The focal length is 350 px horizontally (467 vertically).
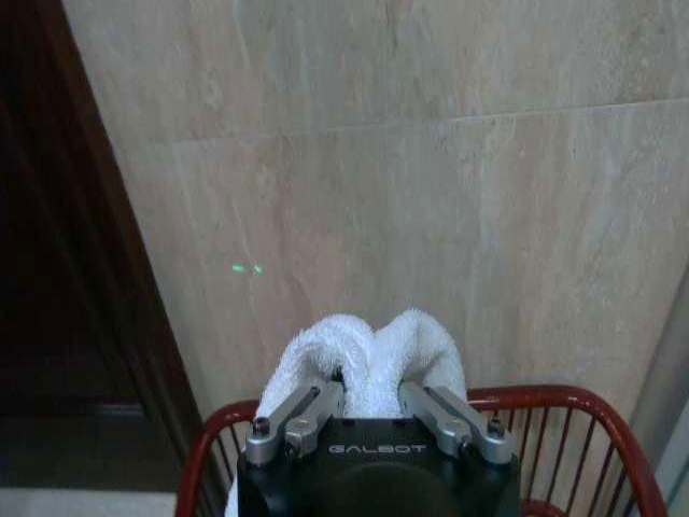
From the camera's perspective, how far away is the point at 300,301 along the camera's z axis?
0.361 metres

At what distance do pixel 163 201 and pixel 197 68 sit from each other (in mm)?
106

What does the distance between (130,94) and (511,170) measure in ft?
1.066

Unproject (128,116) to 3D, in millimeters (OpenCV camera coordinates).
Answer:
(-192, -95, 303)

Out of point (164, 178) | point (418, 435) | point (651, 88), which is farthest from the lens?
point (164, 178)

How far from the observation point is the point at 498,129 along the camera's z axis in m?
0.280

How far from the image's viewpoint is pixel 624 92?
260 millimetres

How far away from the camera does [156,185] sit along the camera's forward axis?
12.88 inches

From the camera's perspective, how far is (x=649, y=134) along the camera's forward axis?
27.0 cm

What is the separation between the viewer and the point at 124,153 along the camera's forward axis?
31.6 cm

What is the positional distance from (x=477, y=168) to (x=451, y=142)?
0.029 m

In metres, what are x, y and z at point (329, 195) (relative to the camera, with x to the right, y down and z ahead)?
(-0.017, -0.046, 0.316)

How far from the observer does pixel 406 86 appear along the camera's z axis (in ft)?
0.899

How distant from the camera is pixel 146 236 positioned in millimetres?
351

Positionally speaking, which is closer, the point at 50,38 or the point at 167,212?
the point at 50,38

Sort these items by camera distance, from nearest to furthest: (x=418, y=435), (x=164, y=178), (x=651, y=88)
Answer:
(x=418, y=435), (x=651, y=88), (x=164, y=178)

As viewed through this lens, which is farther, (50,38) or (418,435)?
(50,38)

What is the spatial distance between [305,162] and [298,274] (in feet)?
0.287

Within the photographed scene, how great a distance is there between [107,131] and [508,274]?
378 mm

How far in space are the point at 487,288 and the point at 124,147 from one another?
350 mm

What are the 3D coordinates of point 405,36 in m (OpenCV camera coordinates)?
(0.042, -0.126, 0.260)

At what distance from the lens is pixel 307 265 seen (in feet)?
1.134

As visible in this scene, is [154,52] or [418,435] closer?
[418,435]
